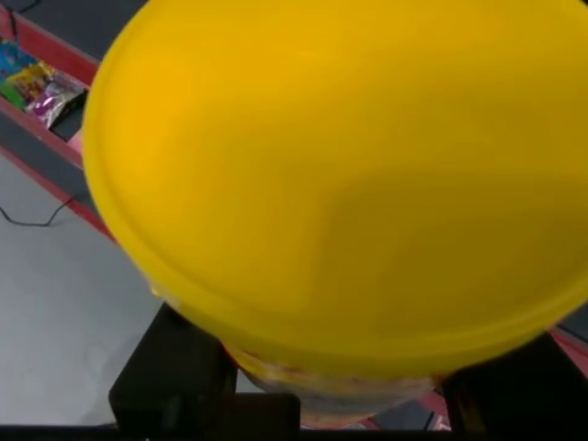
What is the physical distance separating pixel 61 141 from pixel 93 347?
64.2 centimetres

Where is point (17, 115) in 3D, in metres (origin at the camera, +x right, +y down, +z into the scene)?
(-0.712, -0.271, 1.040)

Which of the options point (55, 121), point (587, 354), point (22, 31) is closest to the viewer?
point (587, 354)

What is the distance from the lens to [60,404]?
118.5cm

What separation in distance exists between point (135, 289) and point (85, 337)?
0.673ft

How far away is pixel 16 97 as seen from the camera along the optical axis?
3.396 feet

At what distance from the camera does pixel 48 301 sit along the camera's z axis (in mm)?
1310

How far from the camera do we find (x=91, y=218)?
1.35m

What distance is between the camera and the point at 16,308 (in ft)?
4.29

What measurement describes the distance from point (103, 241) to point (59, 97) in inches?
20.62

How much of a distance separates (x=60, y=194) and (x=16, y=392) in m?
0.63

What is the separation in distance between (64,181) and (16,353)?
56.7 cm

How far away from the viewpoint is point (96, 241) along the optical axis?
137.7cm

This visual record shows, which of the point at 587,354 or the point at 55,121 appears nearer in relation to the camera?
the point at 587,354

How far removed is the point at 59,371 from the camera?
1.22m

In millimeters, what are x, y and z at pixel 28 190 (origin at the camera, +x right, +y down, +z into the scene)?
(-964, -109, 1467)

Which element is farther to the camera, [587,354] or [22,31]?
[22,31]

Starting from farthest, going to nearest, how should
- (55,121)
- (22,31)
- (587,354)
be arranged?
1. (55,121)
2. (22,31)
3. (587,354)

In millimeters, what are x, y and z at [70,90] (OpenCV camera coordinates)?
(-564, -330, 1018)

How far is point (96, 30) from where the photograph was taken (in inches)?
21.54

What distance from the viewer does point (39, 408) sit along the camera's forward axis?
3.881 ft

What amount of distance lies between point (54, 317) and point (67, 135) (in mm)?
633
